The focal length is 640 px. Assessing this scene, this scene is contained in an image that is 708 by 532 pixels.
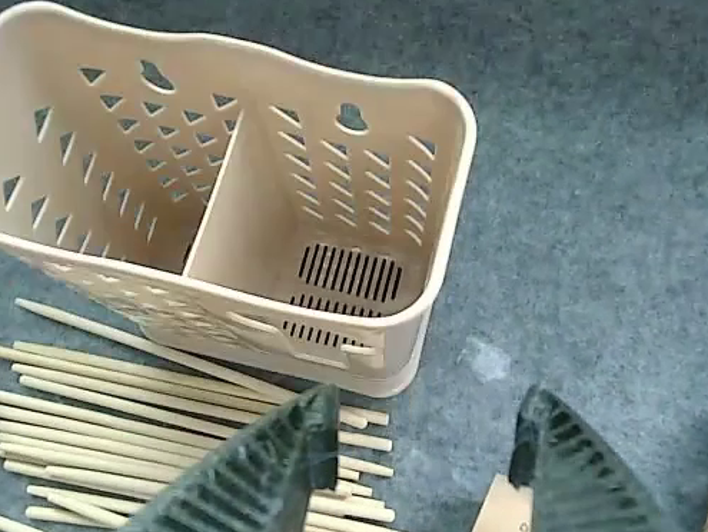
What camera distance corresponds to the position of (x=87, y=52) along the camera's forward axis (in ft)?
0.69

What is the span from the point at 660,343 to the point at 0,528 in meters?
0.33

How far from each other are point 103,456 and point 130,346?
0.178 ft

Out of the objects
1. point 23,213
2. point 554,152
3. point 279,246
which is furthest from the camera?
point 554,152

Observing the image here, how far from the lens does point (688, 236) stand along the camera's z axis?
1.067 ft

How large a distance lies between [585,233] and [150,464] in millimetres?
244

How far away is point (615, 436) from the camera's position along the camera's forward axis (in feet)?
0.99

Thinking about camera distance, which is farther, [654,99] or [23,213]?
[654,99]

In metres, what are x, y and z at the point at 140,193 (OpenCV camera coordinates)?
(-0.095, -0.032, 0.292)

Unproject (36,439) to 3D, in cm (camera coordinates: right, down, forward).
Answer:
(-15.4, 8.5, 32.0)

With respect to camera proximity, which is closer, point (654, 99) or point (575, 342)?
point (575, 342)

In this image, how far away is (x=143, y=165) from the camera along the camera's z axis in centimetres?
27.6

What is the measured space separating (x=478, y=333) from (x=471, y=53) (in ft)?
0.52

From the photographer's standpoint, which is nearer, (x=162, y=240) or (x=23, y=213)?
(x=23, y=213)

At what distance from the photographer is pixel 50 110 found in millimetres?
226

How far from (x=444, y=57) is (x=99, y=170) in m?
0.20

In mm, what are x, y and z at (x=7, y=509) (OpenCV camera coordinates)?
(-167, 118, 316)

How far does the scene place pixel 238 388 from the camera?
0.32 m

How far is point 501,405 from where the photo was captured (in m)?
0.31

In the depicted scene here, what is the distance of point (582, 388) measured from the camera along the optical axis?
31.0 cm

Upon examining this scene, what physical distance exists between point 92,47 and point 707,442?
1.006 ft

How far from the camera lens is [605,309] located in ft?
1.05

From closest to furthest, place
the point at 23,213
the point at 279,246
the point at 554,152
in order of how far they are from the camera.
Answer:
the point at 23,213, the point at 279,246, the point at 554,152
